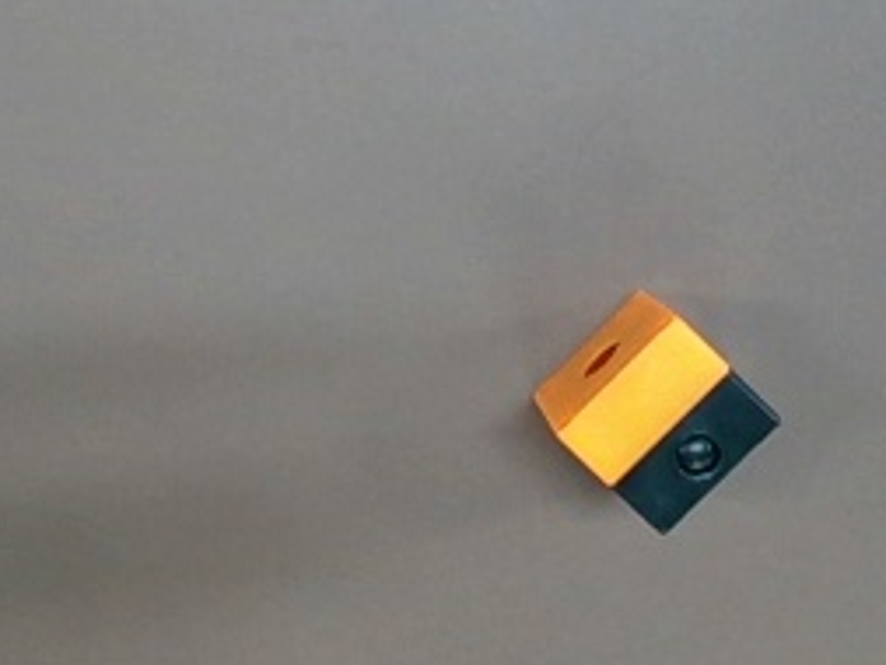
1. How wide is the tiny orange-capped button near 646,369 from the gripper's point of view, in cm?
7.1 cm
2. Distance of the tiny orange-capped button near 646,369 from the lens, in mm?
562 mm
